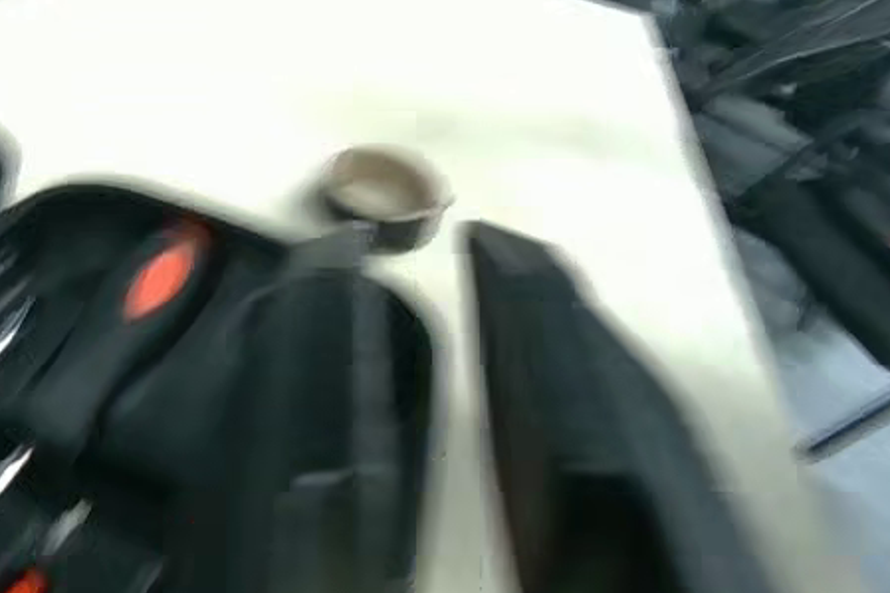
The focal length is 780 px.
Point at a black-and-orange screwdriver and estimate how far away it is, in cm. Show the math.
Position in the image: (143, 304)
Edge pixels: (87, 307), (153, 361)
Span in pixels = sqrt((153 - 87)^2 + (361 - 307)^2) = 85 px
True span ≈ 2.4 cm
Distance = focal length * true span / span in pixels = 780 * 2.4 / 85 = 22.0 cm
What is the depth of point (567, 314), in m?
0.076
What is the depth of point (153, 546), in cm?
17.3
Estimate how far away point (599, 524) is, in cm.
6.7
